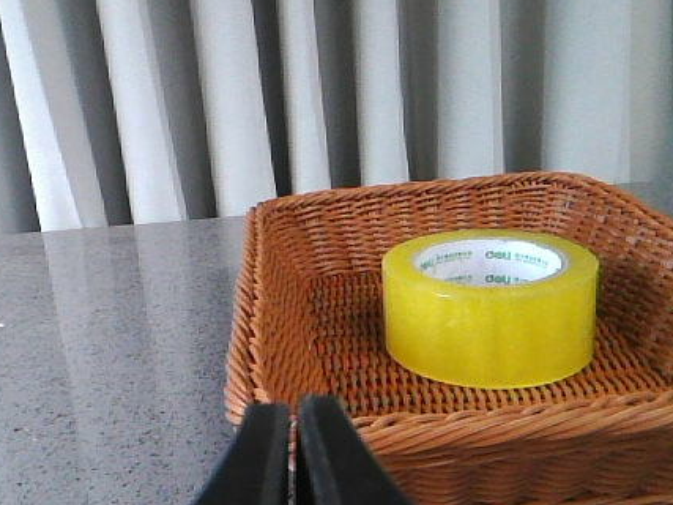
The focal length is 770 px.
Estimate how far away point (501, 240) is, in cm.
44.7
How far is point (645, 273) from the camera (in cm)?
43.0
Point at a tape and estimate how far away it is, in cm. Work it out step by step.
Pixel: (486, 306)
Edges: (385, 308), (594, 308)
Apparent size = 594 − 385 = 209 px
Real size ≈ 10.6 cm
Distance = focal length × real size ÷ apparent size = 770 × 10.6 ÷ 209 = 39.1 cm
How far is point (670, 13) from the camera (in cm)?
75.3
